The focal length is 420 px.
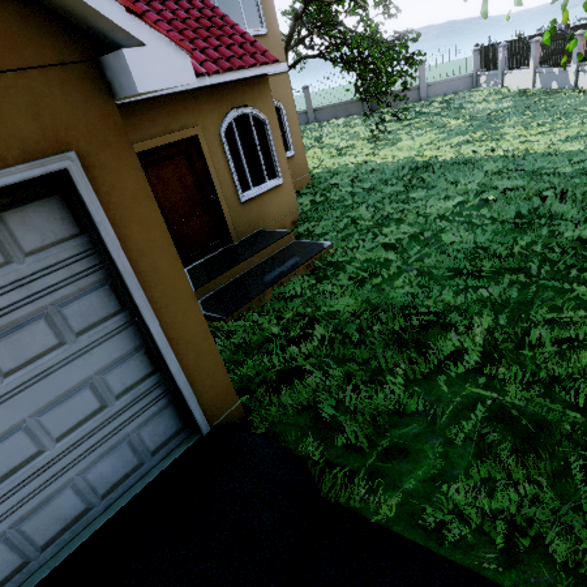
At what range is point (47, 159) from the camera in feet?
9.48

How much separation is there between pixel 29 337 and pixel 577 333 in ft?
18.3

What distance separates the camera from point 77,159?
3017 millimetres

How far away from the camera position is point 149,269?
3.49m

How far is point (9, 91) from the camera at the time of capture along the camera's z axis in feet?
9.05

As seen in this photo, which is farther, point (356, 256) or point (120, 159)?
point (356, 256)

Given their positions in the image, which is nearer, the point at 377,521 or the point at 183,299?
the point at 377,521

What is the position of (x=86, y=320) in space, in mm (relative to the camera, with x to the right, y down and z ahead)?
(-1508, 219, 3273)

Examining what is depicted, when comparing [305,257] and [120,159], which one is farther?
[305,257]

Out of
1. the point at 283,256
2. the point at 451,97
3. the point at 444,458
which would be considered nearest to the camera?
the point at 444,458

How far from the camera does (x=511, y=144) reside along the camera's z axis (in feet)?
43.8

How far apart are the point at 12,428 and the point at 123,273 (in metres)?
1.29

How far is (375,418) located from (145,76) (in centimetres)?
345

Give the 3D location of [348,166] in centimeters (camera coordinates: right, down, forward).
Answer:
(203, -437, 1512)

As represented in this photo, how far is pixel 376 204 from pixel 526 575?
9091 mm

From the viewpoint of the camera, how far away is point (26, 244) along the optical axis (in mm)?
2965

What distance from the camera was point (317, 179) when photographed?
14884 millimetres

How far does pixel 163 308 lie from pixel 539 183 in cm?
886

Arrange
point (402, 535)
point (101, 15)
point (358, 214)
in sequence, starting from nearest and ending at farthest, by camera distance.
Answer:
point (101, 15)
point (402, 535)
point (358, 214)

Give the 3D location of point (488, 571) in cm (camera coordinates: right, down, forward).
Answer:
(138, 198, 262)

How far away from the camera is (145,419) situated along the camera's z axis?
3.70 metres

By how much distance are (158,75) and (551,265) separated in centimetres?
631

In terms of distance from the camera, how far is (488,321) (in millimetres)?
5436
